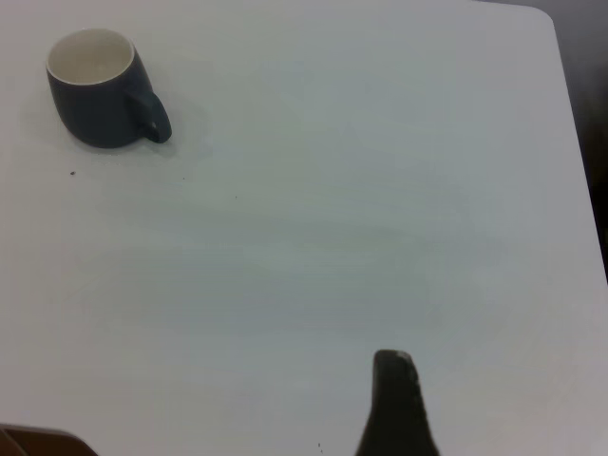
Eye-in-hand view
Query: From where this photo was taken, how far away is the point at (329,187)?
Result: 58.2cm
